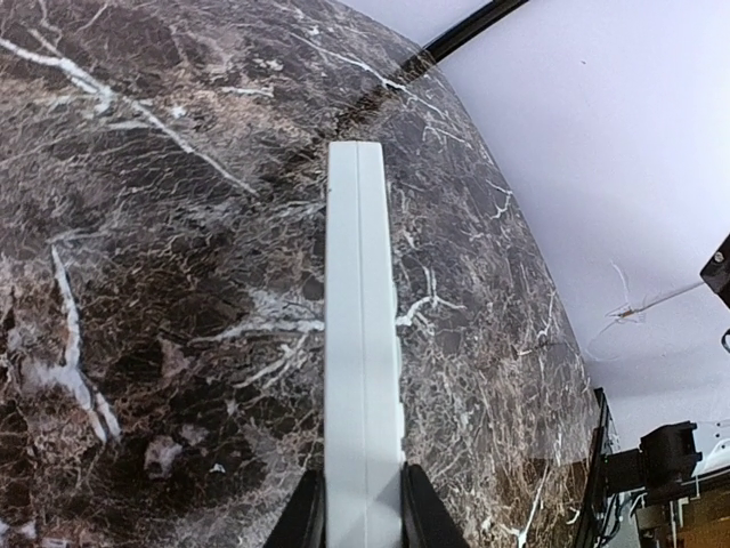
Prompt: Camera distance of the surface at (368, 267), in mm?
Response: 111 millimetres

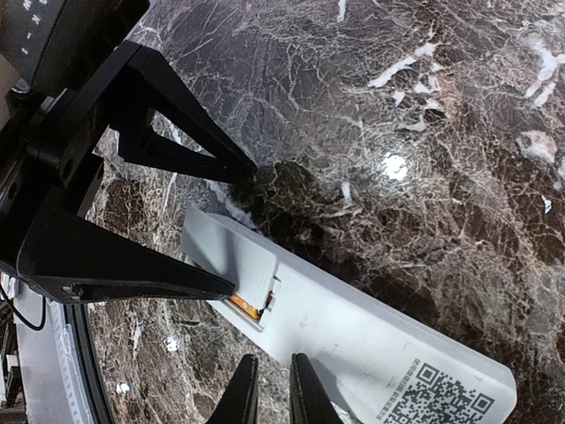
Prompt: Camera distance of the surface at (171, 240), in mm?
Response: 187 millimetres

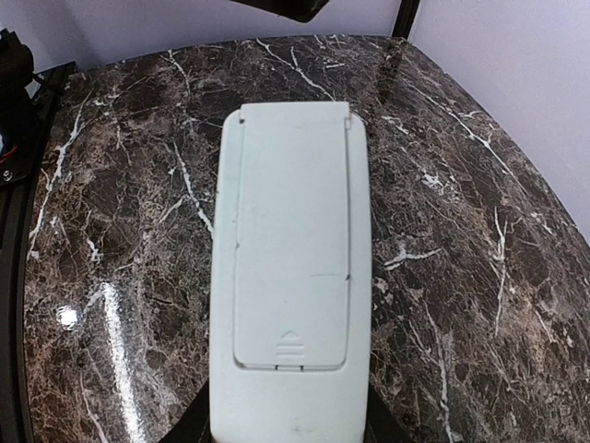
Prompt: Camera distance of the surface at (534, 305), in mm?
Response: 268 millimetres

